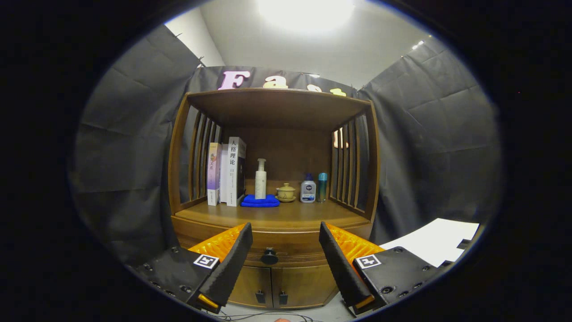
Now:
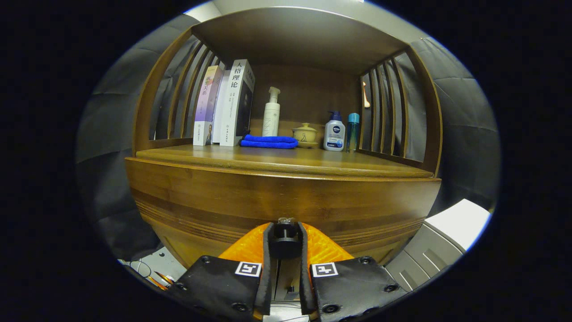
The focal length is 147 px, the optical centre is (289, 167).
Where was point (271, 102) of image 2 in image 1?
[260, 170]
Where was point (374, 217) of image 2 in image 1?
[322, 250]
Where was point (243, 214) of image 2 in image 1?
[251, 251]
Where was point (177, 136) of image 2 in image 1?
[196, 196]
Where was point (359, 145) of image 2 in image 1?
[329, 194]
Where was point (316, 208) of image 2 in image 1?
[286, 247]
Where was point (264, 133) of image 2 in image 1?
[256, 194]
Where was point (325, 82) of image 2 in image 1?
[302, 143]
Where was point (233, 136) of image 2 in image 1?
[236, 199]
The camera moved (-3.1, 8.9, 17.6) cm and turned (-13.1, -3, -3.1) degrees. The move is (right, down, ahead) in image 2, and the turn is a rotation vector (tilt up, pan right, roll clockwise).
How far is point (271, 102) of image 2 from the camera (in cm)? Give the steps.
Match in image 1: (260, 170)
Lens distortion: too large to triangulate
Estimated depth ≈ 37.6 cm
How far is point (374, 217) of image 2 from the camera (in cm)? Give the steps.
Match in image 1: (322, 250)
Lens distortion: too large to triangulate
Estimated depth ≈ 16.7 cm
